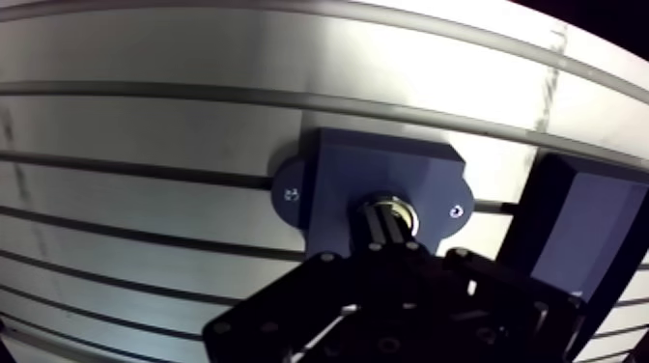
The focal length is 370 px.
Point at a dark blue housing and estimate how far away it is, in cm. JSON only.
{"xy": [387, 179], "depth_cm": 18.0}
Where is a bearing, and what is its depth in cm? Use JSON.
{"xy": [398, 206], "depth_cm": 17.9}
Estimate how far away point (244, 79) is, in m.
0.182
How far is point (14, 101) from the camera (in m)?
0.183
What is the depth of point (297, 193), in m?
0.201
